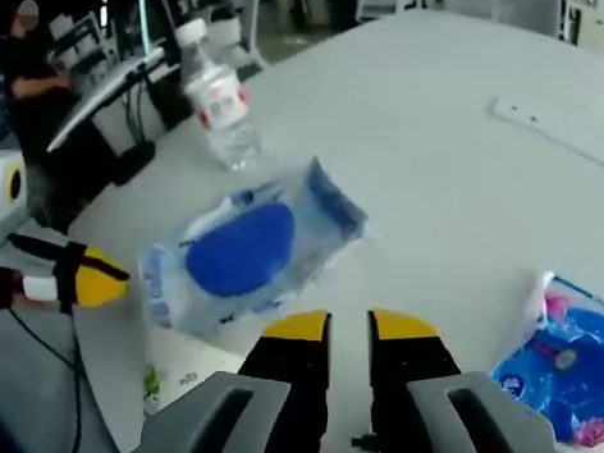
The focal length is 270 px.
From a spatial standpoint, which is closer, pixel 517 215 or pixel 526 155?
pixel 517 215

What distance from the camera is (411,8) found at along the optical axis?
1688 mm

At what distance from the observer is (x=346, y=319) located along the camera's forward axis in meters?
0.181

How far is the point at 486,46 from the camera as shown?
0.381 metres

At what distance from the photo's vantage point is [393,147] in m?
0.266

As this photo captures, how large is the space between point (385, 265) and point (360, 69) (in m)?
0.368

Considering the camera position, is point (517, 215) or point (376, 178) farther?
point (376, 178)

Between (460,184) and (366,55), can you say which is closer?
(460,184)

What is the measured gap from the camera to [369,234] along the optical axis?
215 mm

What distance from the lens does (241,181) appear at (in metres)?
0.301

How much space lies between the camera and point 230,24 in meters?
1.403

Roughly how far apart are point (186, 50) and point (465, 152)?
0.301 metres

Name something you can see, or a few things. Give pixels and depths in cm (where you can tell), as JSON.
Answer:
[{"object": "table", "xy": [430, 108], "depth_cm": 29.2}, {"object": "wipes pack", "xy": [245, 245], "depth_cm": 22.8}, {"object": "bottle", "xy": [220, 100], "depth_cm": 24.1}, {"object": "blue tissue packet", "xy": [576, 358]}]

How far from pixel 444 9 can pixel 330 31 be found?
112.61 inches

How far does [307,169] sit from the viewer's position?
0.840 ft

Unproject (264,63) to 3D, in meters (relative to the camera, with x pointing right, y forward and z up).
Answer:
(-0.225, 1.231, 0.840)

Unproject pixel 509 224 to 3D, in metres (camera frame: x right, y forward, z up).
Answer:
(0.170, 0.177, -0.004)

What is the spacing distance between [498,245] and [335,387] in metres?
0.160
